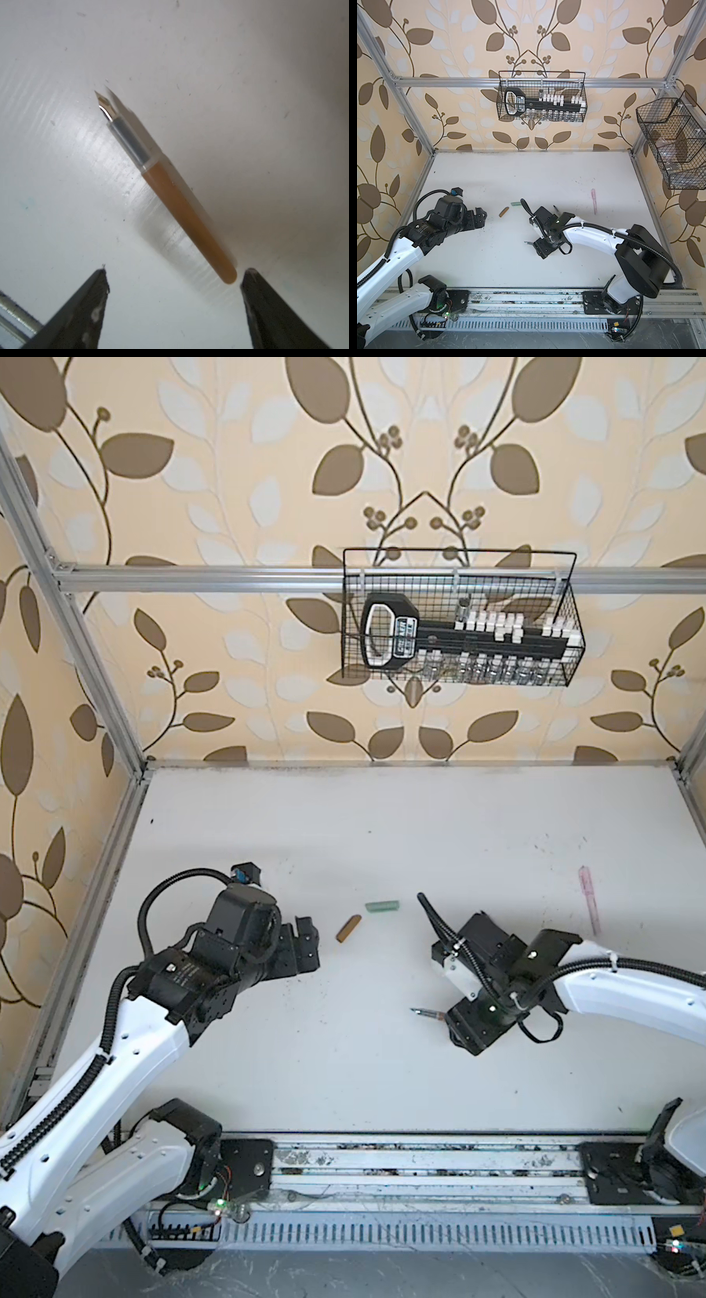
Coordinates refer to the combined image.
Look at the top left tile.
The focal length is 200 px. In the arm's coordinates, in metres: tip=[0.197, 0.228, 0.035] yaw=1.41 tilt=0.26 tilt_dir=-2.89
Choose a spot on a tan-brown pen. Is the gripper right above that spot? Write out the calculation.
Tan-brown pen: at (178, 194)
Going straight down, the gripper lands at: (177, 244)
Gap right in the image ≈ 0.001 m
Gap up in the image ≈ 0.034 m
Image right, in the arm's axes = (cos(yaw), sin(yaw)) = (cos(1.41), sin(1.41)) = (0.160, 0.987)
Image up, in the arm's axes = (-sin(yaw), cos(yaw)) = (-0.987, 0.160)
Move = gap right · image right + gap up · image up = 0.001 · (0.160, 0.987) + 0.034 · (-0.987, 0.160) = (-0.033, 0.006) m
Goal = tip + move = (0.197, 0.228) + (-0.033, 0.006) = (0.164, 0.234) m
Distance to move = √((-0.033)² + 0.006²) = 0.034 m
Lined up (within 0.02 m)? 0.034 ≥ 0.02, so no
